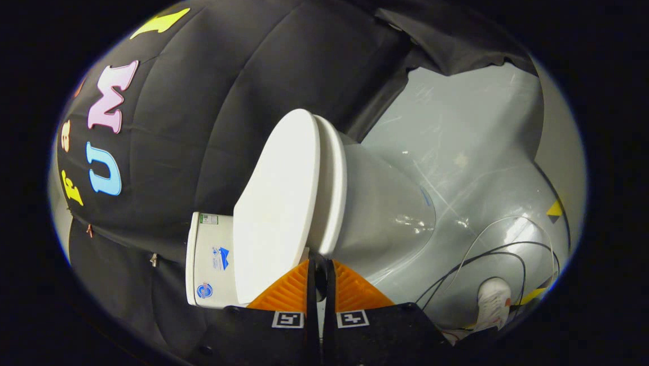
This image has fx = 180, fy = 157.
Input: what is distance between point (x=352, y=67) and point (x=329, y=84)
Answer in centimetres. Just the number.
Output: 14.5
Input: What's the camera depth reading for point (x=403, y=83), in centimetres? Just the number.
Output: 70.6
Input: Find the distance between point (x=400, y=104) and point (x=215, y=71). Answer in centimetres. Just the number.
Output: 75.6
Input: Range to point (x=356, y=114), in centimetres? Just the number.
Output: 77.8
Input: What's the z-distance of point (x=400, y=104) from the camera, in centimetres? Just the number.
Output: 69.1
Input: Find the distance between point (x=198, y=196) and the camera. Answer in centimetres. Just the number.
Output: 65.1
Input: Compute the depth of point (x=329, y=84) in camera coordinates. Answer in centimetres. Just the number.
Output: 62.4
